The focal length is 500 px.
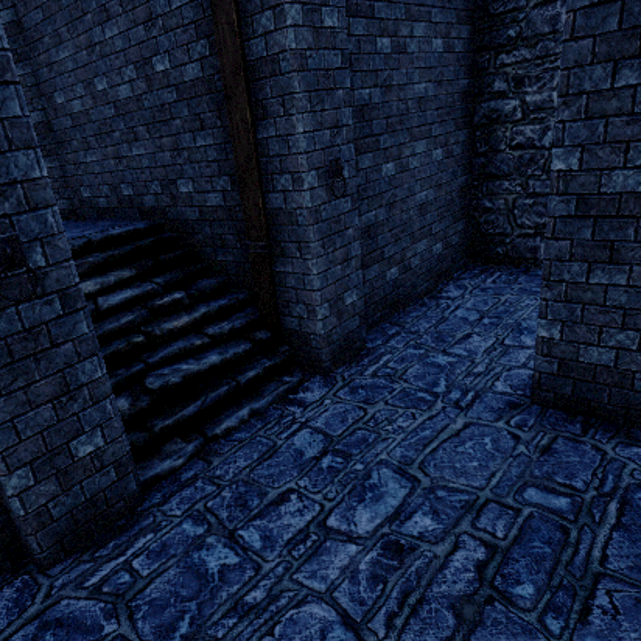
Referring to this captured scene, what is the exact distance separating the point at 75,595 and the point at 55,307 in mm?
2115

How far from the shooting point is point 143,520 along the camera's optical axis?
4.04 m

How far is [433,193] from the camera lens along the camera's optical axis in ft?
27.7

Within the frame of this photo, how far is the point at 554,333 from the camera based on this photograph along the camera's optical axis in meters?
4.93

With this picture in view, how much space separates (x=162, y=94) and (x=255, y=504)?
535 centimetres

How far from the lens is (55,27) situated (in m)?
7.43

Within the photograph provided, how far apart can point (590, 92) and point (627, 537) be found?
129 inches

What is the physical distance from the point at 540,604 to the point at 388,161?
568 cm

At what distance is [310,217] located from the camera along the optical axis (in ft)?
18.3

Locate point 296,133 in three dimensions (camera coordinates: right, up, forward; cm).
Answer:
(-28, 191, 527)

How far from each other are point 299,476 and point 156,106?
17.2ft

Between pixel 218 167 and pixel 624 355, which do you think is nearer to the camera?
pixel 624 355

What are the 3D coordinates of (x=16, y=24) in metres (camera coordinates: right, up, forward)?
(-5.01, 4.83, 8.00)

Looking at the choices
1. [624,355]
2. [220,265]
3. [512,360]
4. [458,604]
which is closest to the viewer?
[458,604]

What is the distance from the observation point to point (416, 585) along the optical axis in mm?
3311

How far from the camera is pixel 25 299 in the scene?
3174 millimetres

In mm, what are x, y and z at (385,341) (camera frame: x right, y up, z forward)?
(863, -319, 7092)

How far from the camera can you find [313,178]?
18.0 ft

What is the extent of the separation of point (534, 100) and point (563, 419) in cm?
579

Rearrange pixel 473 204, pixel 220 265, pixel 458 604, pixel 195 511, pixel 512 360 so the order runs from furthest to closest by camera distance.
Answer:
pixel 473 204, pixel 220 265, pixel 512 360, pixel 195 511, pixel 458 604

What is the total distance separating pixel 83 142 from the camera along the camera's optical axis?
8046mm

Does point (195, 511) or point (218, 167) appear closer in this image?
point (195, 511)

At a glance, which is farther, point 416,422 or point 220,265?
point 220,265
